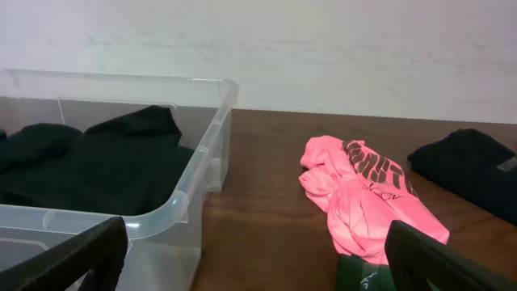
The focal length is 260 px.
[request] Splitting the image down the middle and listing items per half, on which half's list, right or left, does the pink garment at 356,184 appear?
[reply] Right.
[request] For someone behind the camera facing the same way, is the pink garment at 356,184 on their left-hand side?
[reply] No.
